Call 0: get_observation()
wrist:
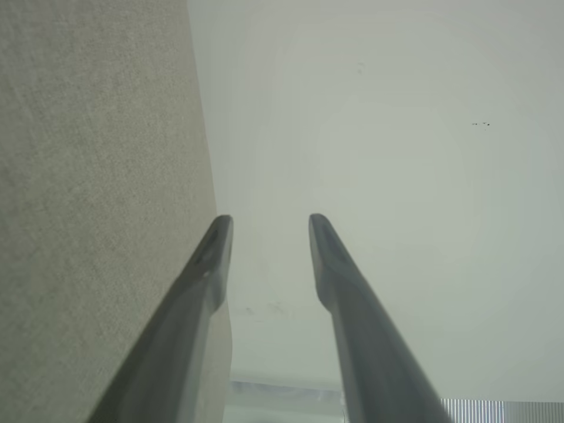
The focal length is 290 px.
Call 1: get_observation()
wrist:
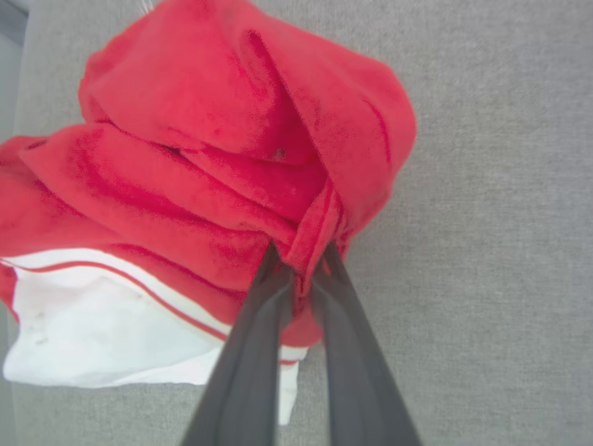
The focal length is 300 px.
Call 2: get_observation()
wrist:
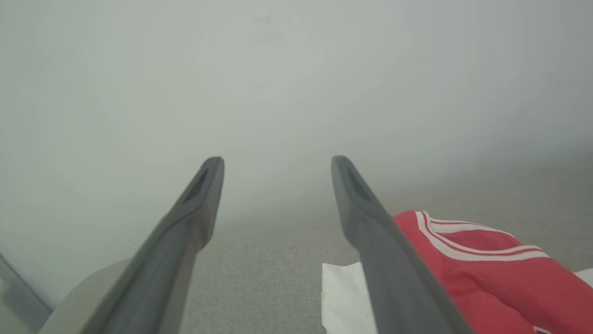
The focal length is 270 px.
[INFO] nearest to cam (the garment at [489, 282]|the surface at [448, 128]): the garment at [489, 282]
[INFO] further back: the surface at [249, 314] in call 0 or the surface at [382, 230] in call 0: the surface at [249, 314] in call 0
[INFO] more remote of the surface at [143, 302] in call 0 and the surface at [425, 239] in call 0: the surface at [425, 239] in call 0
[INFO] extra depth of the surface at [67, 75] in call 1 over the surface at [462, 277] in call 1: 5.4 cm
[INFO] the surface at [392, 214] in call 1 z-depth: 15.7 cm
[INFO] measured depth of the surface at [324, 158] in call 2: 53.3 cm
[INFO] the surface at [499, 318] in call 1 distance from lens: 14.8 cm
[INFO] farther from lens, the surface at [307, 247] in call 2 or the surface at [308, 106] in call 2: the surface at [308, 106] in call 2
